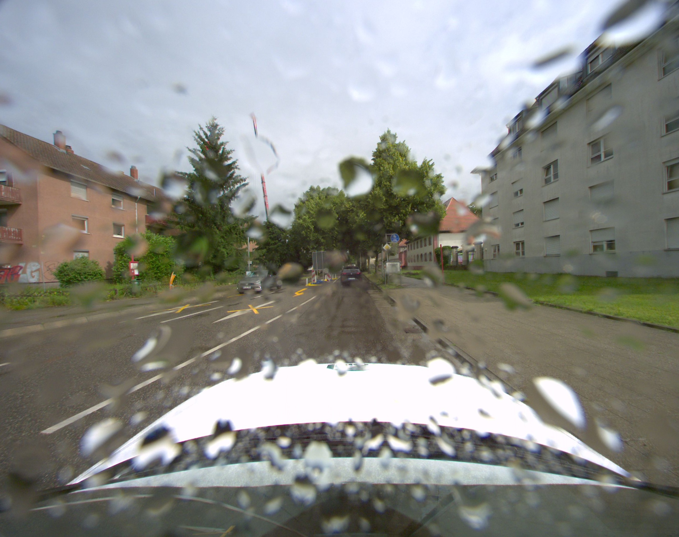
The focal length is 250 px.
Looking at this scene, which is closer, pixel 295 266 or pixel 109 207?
pixel 109 207

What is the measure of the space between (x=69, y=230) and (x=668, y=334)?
104 ft

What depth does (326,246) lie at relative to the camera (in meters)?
40.2

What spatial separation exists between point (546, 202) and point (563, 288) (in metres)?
12.7

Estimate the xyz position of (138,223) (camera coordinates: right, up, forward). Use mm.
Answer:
(-21500, 4461, 26586)

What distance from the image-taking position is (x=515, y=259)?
23.4 metres

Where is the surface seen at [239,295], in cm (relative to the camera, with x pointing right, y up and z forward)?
(-617, -163, 1495)

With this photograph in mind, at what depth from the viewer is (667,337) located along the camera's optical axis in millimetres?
4418

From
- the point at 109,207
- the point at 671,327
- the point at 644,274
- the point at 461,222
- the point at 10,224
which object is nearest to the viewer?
the point at 671,327

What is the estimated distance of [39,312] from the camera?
9.68 metres

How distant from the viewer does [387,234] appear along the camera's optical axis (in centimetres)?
1869

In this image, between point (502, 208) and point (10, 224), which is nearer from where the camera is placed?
point (10, 224)

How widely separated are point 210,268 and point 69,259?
9.89m

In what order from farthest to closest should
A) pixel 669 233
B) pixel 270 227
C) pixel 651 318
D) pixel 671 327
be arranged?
pixel 270 227
pixel 669 233
pixel 651 318
pixel 671 327

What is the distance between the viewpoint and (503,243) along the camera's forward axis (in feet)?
82.8

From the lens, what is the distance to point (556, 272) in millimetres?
18746

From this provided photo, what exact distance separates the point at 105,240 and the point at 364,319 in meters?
27.4

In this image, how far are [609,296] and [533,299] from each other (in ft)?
7.00

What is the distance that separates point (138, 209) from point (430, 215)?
29.0 m

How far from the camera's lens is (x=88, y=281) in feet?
58.2

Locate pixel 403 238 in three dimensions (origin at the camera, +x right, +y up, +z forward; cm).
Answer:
(450, 217, 1945)

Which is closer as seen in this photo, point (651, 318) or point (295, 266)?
point (651, 318)

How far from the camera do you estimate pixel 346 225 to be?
51.4 m
